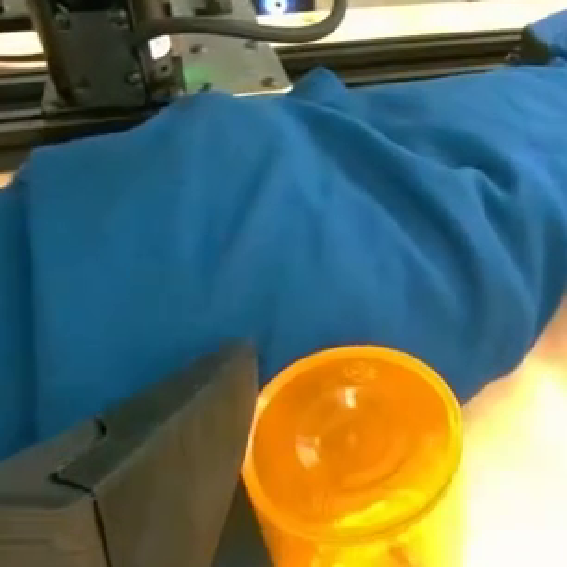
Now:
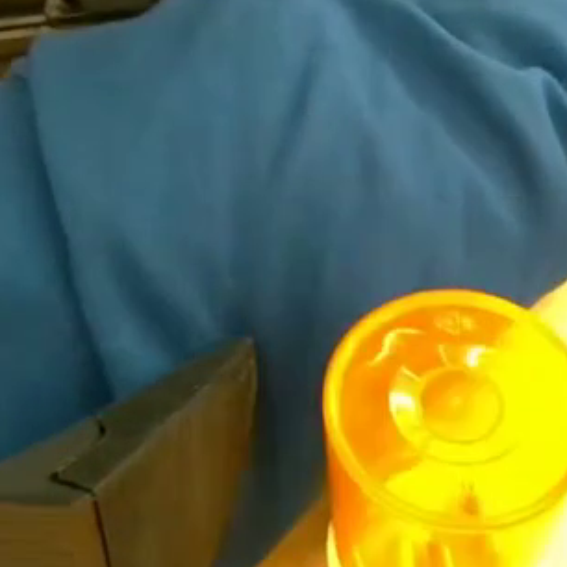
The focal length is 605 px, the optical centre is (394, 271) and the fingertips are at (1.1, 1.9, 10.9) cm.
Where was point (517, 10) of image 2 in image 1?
[453, 122]
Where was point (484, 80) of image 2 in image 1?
[421, 176]
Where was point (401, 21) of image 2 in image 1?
[349, 132]
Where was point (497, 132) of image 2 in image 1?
[432, 218]
